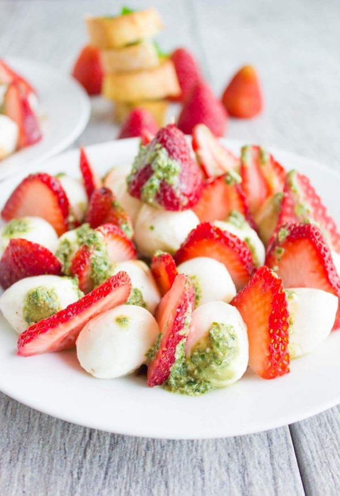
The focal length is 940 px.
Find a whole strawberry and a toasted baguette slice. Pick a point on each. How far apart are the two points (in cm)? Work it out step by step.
Whole strawberry: at (166, 172), depth ≈ 32.5 cm
Toasted baguette slice: at (142, 84), depth ≈ 48.4 cm
Difference in the image plane ≈ 6.0 cm
Depth difference = 48.4 - 32.5 = 15.9 cm
Distance = √(difference in the image plane² + depth difference²) = √(6.0² + 15.9²) = 17.0 cm
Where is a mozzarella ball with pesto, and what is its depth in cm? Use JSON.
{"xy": [217, 344], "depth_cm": 27.7}
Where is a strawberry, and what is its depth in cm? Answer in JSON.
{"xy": [73, 318], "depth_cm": 28.1}
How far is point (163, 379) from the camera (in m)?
0.28
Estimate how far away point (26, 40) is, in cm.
63.2
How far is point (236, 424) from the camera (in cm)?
26.3
